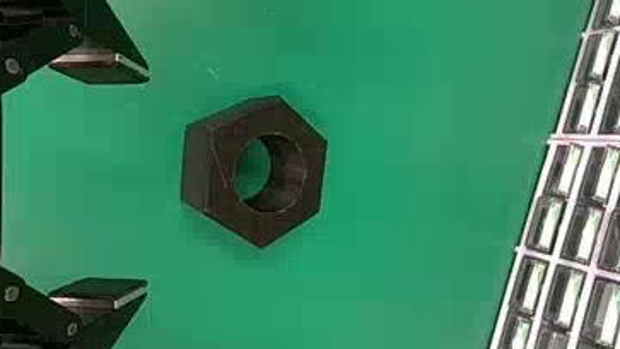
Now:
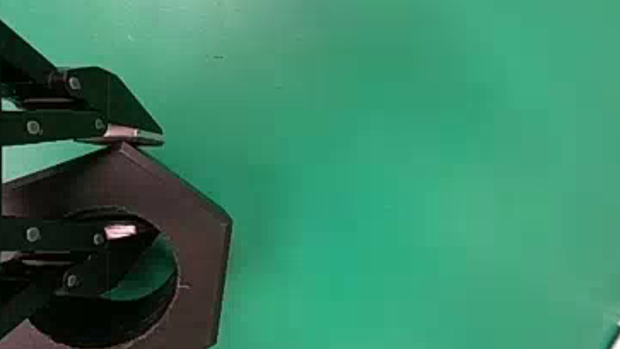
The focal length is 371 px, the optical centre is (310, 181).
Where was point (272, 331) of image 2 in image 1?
[344, 192]
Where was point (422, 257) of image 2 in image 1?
[419, 122]
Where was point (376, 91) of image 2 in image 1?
[367, 11]
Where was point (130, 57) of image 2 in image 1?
[217, 23]
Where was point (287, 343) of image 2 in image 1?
[355, 198]
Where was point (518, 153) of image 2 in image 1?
[461, 34]
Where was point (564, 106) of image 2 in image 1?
out of view
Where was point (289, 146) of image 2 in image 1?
[325, 62]
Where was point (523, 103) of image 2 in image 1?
out of view
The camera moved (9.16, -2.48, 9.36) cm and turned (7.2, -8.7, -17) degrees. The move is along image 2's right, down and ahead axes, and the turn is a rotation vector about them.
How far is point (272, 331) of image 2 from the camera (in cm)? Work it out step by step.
Match in image 1: (344, 192)
Lens distortion: small
Without the rotation = (344, 192) rotated by (-7.2, 8.7, 17) degrees = (390, 258)
Parallax in x = 390 − 272 = 118 px
Pixels from centre = 390 − 310 = 80 px
Depth = (focal length × move right − pixels from centre × move ahead) ÷ parallax = (371 × 9.16 − 80 × 9.36) ÷ 118 = (3398.36 − 748.8) ÷ 118 = 2649.56 ÷ 118 = 22.5 cm
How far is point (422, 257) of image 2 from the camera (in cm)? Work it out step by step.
Match in image 1: (419, 122)
Lens distortion: small
Without the rotation = (419, 122) rotated by (-7.2, 8.7, 17) degrees = (488, 211)
Parallax in x = 488 − 422 = 66 px
Pixels from centre = 488 − 310 = 178 px
Depth = (focal length × move right − pixels from centre × move ahead) ÷ parallax = (371 × 9.16 − 178 × 9.36) ÷ 66 = (3398.36 − 1666.08) ÷ 66 = 1732.28 ÷ 66 = 26.2 cm
